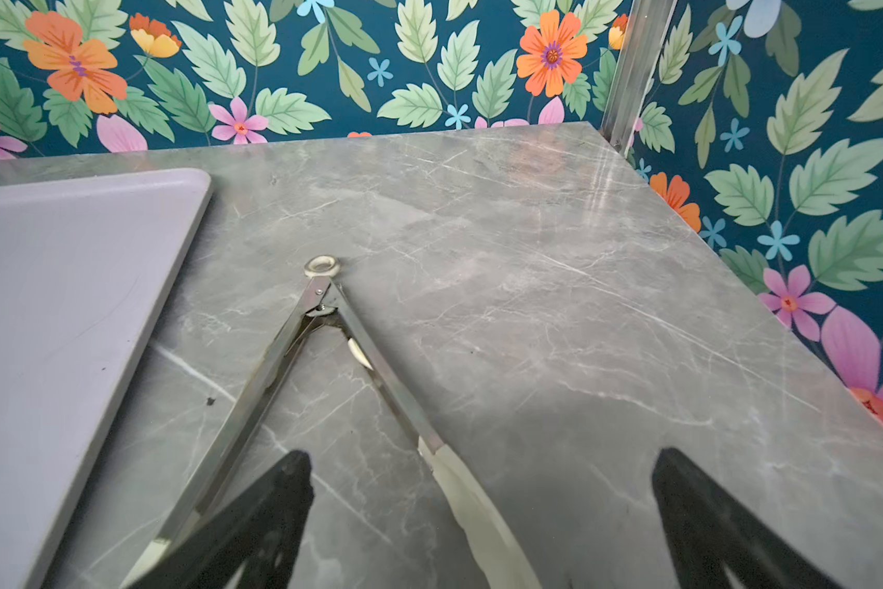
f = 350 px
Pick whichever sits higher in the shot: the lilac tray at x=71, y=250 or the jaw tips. the lilac tray at x=71, y=250
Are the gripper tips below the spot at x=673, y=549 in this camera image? no
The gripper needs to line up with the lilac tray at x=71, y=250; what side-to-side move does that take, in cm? left: 30.2 cm
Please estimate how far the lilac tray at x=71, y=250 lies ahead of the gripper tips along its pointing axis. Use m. 0.178 m
